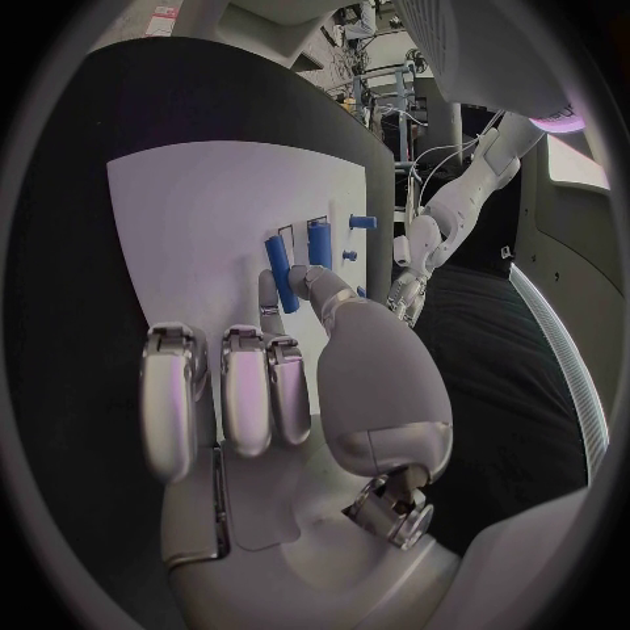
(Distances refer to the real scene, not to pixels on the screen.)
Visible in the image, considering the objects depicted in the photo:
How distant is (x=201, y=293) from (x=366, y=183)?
1.238ft

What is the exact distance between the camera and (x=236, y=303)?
139mm

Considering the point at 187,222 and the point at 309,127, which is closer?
the point at 187,222

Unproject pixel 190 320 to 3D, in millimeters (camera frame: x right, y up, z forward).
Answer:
(-84, -3, 107)

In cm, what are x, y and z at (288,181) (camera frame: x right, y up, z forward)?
(-2.3, 11.0, 16.2)

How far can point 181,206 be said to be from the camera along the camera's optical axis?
8.9 cm

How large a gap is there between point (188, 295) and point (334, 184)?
0.732 feet

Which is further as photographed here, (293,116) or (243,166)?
(293,116)

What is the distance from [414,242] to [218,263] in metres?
0.403

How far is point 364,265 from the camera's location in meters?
0.376

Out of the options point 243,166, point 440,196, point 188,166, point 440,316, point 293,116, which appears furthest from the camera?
point 440,316

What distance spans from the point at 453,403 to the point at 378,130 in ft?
5.909

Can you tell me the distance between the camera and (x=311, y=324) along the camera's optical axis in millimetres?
238

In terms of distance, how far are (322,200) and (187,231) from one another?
0.557 feet

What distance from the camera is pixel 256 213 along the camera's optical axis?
13.9 cm

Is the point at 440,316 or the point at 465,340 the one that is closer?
the point at 465,340

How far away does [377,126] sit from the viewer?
1.172 m

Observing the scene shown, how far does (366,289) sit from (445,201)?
0.890 feet

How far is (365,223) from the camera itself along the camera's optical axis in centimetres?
25.9

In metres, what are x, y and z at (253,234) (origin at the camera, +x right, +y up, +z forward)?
(-0.049, 0.055, 0.141)

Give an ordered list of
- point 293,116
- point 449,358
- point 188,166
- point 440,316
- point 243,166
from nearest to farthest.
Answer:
point 188,166 → point 243,166 → point 293,116 → point 449,358 → point 440,316

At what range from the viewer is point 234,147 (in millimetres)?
110

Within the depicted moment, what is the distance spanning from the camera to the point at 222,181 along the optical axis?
0.357ft
